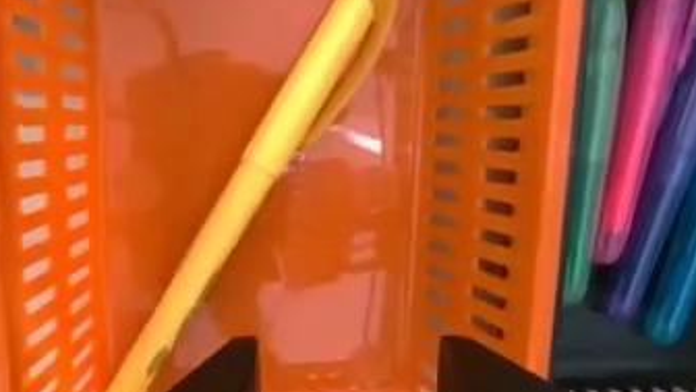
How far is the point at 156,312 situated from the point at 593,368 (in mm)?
131

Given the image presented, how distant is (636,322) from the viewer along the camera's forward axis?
8.13 inches

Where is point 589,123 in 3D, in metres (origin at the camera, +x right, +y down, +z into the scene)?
(0.065, -0.019, 0.190)

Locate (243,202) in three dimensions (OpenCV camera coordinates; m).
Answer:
(-0.027, 0.002, 0.168)

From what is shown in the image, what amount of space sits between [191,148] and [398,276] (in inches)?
2.67

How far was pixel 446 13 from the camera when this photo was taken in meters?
0.18

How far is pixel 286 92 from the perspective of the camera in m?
0.17

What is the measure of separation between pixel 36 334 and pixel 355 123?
97 mm

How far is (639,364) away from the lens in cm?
20.8

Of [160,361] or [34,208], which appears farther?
[160,361]

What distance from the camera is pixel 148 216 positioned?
0.17 m

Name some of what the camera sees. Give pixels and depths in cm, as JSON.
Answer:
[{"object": "orange tray", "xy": [21, 187], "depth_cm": 12.6}, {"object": "yellow marker", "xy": [257, 171], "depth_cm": 16.8}]

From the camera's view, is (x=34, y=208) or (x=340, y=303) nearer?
(x=34, y=208)

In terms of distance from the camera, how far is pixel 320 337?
0.19 metres

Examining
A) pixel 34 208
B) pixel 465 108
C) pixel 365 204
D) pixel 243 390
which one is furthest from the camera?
pixel 365 204

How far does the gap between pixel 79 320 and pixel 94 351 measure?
0.045 feet

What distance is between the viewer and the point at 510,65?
14.9cm

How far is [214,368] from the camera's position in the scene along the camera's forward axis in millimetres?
88
